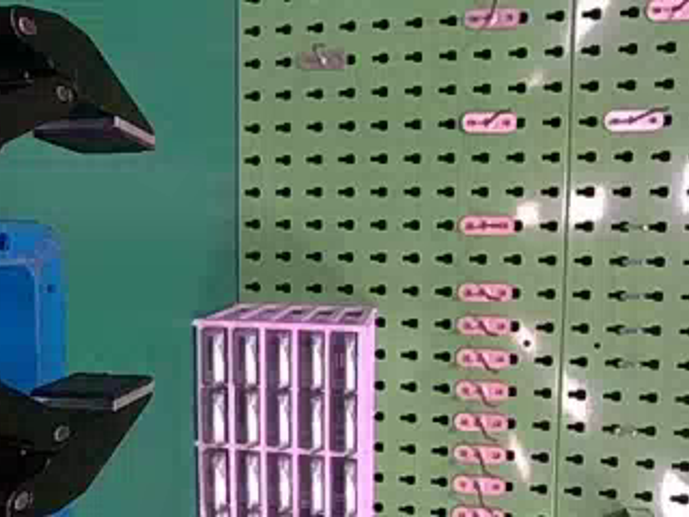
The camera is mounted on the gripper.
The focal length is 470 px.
Compute the depth of the surface at (657,166) in camera coordinates. Measure in cm. Answer in JSON.
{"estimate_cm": 64.2}
In this picture, how far from the camera is the surface at (599,393)? Measure in cm. Answer in JSON.
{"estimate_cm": 67.1}
Camera distance of the surface at (597,91)? Measure in cm. Answer in JSON.
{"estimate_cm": 64.8}
